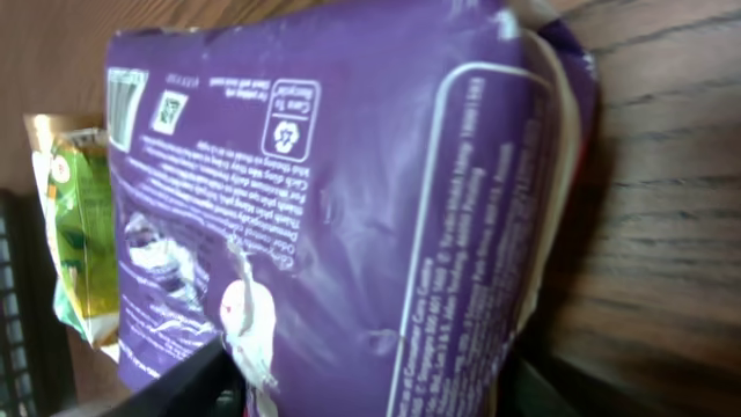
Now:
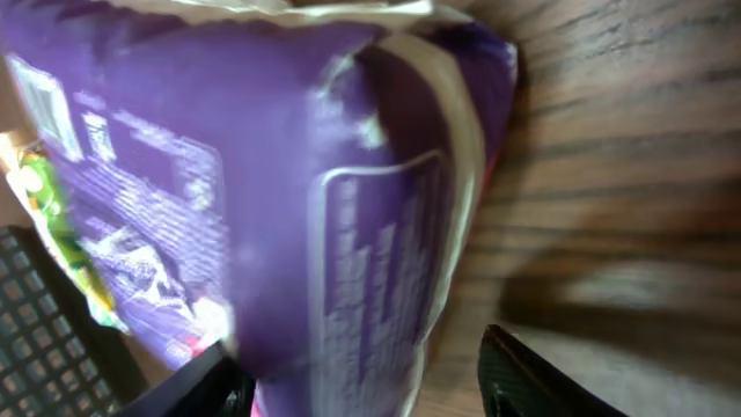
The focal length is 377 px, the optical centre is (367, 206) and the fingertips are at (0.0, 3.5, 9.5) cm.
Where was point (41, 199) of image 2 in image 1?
[61, 190]
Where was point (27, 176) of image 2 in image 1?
[57, 166]
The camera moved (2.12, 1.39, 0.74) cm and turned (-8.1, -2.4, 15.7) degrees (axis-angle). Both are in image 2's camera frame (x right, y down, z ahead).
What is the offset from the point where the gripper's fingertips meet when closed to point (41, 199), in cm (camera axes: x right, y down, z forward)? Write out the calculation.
In image 1: (61, 190)
Lens distortion: small
Corrected for the turn = (61, 190) rotated by (8.1, 2.4, -15.7) degrees = (86, 217)
Parallax in x = 86 - 41 = 45 px
Pixels from centre = 86 - 367 = -281 px
Depth = (focal length × move right - pixels from centre × move ahead) / parallax = (377 × 2.12 - (-281) × 0.74) / 45 = (799.24 - (-207.94)) / 45 = 1007.18 / 45 = 22.4 cm
Right of the camera ≈ -19.6 cm
Down from the camera ≈ -0.4 cm
From the fingertips = (right, down, depth) - fingertips = (-19.6, -0.4, 22.4) - (0.0, 3.5, 9.5) = (-19.6, -3.9, 12.9) cm
Between the fingers? no
